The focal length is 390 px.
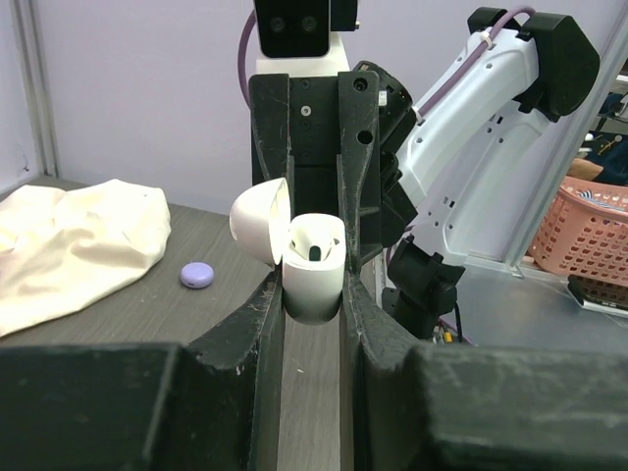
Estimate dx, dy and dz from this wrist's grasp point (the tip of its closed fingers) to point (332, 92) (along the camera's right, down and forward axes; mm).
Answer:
(12, -98, 67)

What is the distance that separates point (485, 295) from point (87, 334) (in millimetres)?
627

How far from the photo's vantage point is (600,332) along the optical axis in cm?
65.5

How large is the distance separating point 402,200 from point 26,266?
0.463m

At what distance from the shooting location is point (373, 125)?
0.647 ft

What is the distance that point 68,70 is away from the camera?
735 millimetres

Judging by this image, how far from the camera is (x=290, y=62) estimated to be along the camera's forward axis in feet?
0.741

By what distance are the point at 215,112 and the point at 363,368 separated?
29.50 inches

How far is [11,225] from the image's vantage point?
1.755ft

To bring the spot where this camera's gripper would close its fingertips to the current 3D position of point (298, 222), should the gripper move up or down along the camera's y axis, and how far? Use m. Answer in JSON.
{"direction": "up", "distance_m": 0.022}

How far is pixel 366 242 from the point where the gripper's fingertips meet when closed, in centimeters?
6.4

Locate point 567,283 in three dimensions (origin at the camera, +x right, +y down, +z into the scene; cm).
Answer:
(51.9, 9.4, 77.8)

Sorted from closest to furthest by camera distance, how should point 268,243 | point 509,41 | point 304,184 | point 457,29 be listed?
point 268,243 → point 304,184 → point 509,41 → point 457,29

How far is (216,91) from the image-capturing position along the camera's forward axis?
2.356ft

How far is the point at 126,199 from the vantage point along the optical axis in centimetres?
67.0

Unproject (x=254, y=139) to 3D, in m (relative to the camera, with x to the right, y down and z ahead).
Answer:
(-0.030, -0.049, 0.195)

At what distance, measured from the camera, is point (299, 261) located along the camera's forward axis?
11.9cm

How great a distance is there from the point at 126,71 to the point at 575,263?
37.94 inches

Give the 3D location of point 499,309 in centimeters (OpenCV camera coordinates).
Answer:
(32.2, 12.6, 66.1)

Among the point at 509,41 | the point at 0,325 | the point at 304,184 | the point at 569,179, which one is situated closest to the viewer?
the point at 304,184

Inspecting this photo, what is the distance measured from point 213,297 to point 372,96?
43.1cm

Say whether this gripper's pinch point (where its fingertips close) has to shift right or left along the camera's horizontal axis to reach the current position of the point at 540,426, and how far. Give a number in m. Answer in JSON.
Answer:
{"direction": "right", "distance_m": 0.020}

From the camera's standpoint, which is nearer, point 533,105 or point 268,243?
point 268,243

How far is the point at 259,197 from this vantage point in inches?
4.73

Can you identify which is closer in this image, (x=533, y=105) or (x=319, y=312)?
(x=319, y=312)

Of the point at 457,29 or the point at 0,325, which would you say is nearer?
the point at 0,325

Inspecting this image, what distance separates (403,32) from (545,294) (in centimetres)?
54.6
